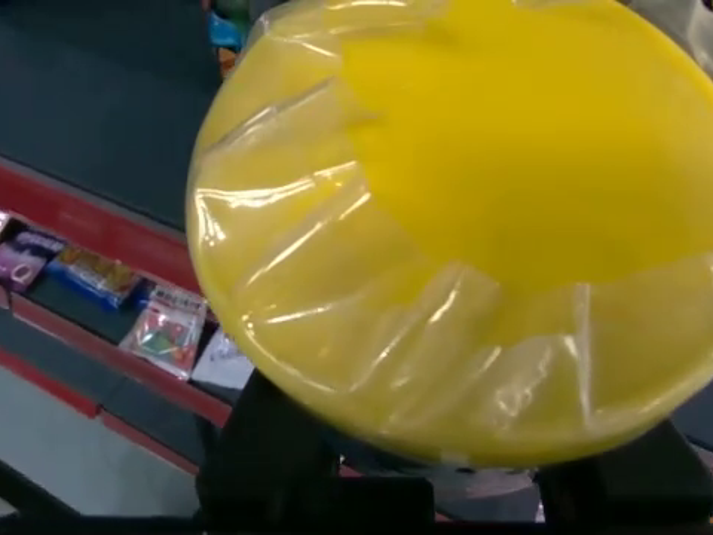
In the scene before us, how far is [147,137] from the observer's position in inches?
16.04

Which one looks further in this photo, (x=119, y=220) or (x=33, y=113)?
(x=33, y=113)

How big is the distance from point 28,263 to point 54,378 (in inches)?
17.35

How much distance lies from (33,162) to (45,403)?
100.8 centimetres

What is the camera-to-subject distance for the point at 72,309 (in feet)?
2.620

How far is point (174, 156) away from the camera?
15.38 inches

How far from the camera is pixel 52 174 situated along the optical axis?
0.383 m

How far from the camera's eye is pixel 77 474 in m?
1.100

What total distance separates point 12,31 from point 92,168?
268 millimetres

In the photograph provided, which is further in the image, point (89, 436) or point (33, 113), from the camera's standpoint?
point (89, 436)

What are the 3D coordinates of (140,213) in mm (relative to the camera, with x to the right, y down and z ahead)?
(-151, -38, 352)

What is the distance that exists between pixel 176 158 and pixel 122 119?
7.9cm

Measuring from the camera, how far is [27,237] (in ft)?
2.880

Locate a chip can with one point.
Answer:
[493, 208]

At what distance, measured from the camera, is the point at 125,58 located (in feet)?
1.598

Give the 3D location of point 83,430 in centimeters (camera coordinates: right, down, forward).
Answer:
(-61.7, 37.1, 114.6)

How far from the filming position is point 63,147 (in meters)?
0.403

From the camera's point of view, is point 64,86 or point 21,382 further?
point 21,382
